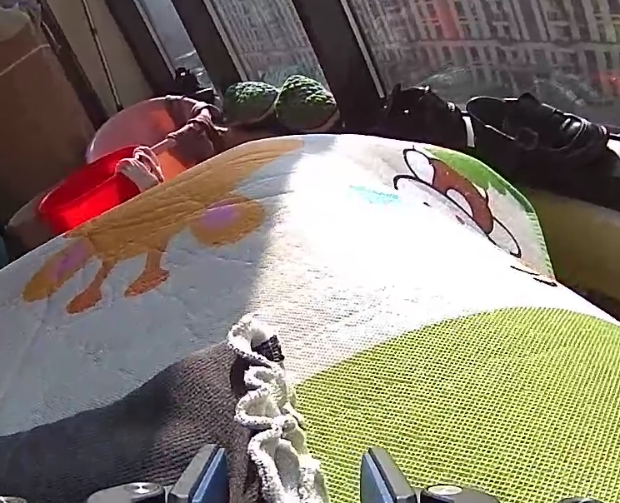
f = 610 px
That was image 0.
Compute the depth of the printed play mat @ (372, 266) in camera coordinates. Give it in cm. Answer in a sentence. Relative to the camera, the printed play mat @ (372, 266) sits at a depth of 27.8 cm.
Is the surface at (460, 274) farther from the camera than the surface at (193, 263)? no
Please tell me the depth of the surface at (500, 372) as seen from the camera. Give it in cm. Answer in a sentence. The camera is separated from the surface at (500, 372) by 19.3 cm.
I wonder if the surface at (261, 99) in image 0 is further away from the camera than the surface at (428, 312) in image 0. yes
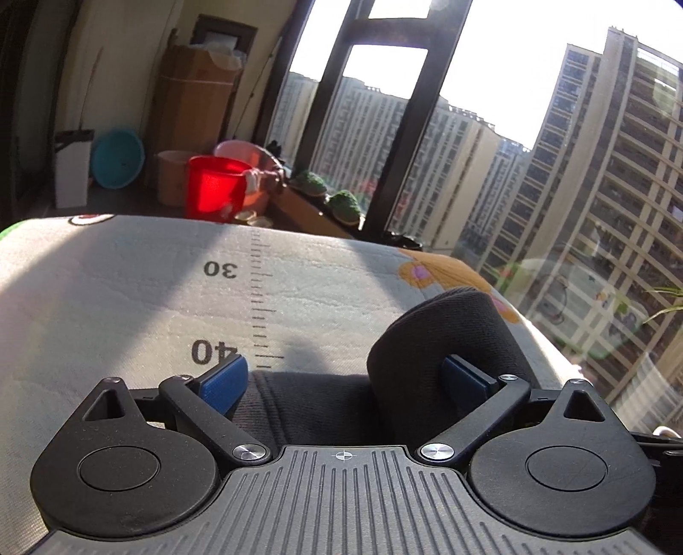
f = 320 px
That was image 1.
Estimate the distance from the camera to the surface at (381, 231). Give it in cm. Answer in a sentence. The distance from the camera to the surface at (381, 231) is 136.4 cm.
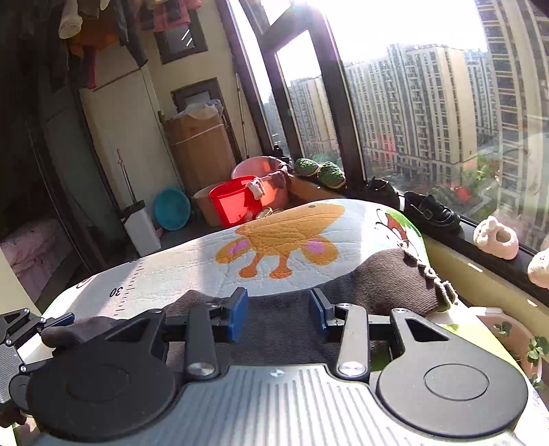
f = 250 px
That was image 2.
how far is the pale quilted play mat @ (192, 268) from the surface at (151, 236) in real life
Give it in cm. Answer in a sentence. The real-world distance between the surface at (151, 236) and the pale quilted play mat @ (192, 268) is approximately 167.4 cm.
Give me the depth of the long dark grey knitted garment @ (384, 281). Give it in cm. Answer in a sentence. From where the picture was taken, the long dark grey knitted garment @ (384, 281) is about 21.4 cm away.
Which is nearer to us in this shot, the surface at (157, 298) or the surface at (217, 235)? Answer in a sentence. Of the surface at (217, 235) and the surface at (157, 298), the one nearer the lens is the surface at (157, 298).
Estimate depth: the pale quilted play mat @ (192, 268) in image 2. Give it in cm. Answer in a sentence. The pale quilted play mat @ (192, 268) in image 2 has a depth from the camera of 38.5 cm.
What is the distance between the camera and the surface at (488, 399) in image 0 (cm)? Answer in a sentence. Seen from the camera, the surface at (488, 399) in image 0 lies at a depth of 18.3 cm.
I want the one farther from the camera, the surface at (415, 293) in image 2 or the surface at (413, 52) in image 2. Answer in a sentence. When the surface at (415, 293) in image 2 and the surface at (413, 52) in image 2 are compared by camera distance, the farther is the surface at (413, 52) in image 2.
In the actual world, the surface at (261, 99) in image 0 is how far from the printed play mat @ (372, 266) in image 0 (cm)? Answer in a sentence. Taking depth into account, the surface at (261, 99) in image 0 and the printed play mat @ (372, 266) in image 0 are 144.5 cm apart.
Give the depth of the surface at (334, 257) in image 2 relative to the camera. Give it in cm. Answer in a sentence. The camera is separated from the surface at (334, 257) in image 2 by 31.9 cm.
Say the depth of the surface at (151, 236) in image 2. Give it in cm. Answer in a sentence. The surface at (151, 236) in image 2 lies at roughly 183.2 cm from the camera.
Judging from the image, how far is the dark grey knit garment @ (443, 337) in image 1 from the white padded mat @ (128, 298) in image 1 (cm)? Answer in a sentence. From the dark grey knit garment @ (443, 337) in image 1 to the white padded mat @ (128, 298) in image 1 it is 22.0 cm.
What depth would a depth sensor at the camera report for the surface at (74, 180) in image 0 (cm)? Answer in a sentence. The camera sees the surface at (74, 180) in image 0 at a depth of 166.8 cm.
